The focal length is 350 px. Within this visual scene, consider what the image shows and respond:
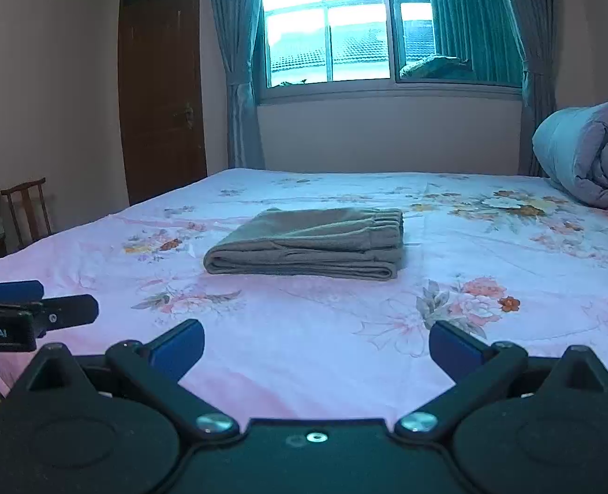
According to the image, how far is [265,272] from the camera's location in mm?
535

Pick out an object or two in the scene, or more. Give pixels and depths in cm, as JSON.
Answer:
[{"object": "brown door", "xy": [163, 78], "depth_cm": 221.7}, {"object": "wooden chair", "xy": [28, 209], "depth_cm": 176.9}]

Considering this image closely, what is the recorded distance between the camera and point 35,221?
1.86 metres

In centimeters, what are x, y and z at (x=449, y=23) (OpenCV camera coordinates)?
(87.3, -137.3, 168.2)

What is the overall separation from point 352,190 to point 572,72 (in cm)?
159.7

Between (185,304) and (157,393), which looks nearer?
(157,393)

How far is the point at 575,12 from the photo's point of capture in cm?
119.8

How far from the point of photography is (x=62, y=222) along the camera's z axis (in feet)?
7.16

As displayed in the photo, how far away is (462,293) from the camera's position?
1.389ft

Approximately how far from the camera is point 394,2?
1.68 meters

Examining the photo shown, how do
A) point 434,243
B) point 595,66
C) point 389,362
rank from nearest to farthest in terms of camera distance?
point 389,362 → point 434,243 → point 595,66

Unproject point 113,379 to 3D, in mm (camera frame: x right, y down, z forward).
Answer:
(-51, 35, 79)

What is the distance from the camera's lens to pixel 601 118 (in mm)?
658

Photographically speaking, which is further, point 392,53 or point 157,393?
point 392,53

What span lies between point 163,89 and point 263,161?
1.01 m

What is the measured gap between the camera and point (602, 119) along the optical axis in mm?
657

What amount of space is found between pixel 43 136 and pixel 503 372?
2801 millimetres

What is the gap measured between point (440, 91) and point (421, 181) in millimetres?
868
